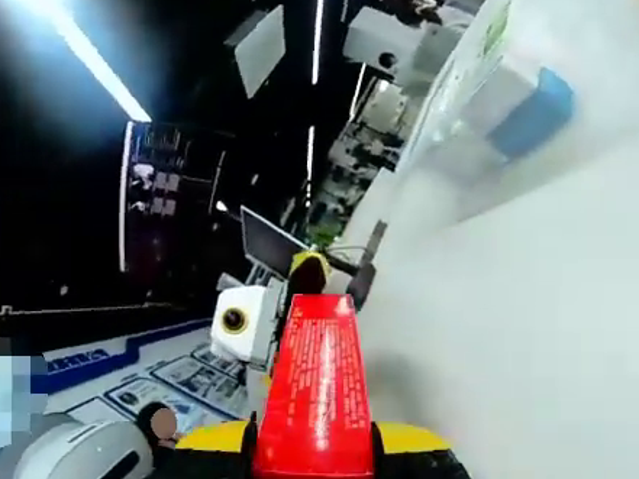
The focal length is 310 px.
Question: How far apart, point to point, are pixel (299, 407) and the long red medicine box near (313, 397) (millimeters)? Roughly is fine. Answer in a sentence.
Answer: The vector from pixel (299, 407) to the long red medicine box near (313, 397) has a length of 8 millimetres.

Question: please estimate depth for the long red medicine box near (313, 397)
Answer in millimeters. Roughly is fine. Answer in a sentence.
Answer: In this image, the depth of the long red medicine box near (313, 397) is roughly 108 millimetres.

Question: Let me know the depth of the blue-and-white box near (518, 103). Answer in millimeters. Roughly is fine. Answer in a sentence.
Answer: From the viewpoint of this photo, the blue-and-white box near (518, 103) is 160 millimetres away.

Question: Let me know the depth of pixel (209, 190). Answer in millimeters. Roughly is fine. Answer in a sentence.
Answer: Measured from the camera, pixel (209, 190) is 968 millimetres away.

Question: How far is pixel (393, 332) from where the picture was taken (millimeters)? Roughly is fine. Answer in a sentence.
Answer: Measured from the camera, pixel (393, 332) is 316 millimetres away.

